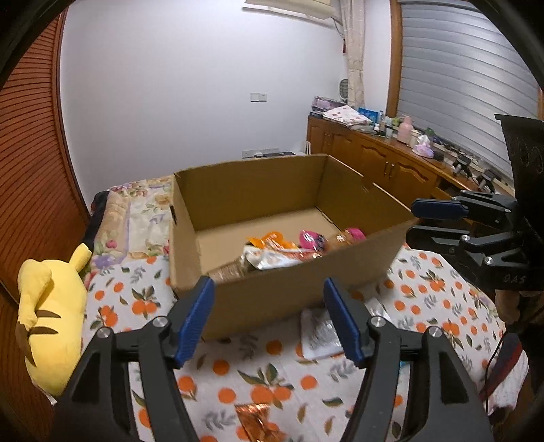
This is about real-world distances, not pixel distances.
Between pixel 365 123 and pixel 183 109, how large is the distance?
1.639 meters

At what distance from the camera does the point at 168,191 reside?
1.071 m

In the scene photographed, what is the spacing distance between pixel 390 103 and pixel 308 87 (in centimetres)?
88.4

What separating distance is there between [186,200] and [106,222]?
1.993 feet

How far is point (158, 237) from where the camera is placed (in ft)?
2.503

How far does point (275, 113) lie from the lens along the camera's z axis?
6.360 feet

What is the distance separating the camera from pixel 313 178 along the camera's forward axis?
422 millimetres

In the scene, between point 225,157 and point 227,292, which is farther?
point 225,157

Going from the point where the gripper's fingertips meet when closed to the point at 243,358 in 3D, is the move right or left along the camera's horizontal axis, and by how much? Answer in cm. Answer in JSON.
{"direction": "left", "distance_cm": 3.1}

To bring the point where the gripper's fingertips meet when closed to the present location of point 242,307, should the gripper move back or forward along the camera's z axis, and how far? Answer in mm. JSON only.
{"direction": "forward", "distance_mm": 55}

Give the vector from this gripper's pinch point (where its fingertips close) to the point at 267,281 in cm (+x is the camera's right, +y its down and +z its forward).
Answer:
(-0.2, 1.1, 4.1)

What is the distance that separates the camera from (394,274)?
0.314 meters

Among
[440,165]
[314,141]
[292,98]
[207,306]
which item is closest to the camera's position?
[207,306]

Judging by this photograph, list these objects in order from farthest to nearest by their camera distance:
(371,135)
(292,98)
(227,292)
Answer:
(292,98) > (371,135) > (227,292)

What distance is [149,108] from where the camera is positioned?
1.400 m

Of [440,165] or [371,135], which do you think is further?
[371,135]

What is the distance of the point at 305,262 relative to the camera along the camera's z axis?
6.92 inches

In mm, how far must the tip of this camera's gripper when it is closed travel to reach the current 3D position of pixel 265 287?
50

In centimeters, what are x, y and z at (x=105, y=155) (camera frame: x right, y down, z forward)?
(-155.4, -66.4, 142.3)

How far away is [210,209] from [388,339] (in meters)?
0.355

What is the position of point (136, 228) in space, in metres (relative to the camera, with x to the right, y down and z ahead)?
(-0.580, 0.014, 0.769)

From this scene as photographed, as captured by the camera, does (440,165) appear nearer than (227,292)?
No

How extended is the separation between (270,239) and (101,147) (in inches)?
78.98

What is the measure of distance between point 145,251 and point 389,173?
5.204 ft

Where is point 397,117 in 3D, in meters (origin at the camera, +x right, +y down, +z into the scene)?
(1.187, -1.014, 1.491)

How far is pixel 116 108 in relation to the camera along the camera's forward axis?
1.237 m

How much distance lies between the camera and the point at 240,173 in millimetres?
357
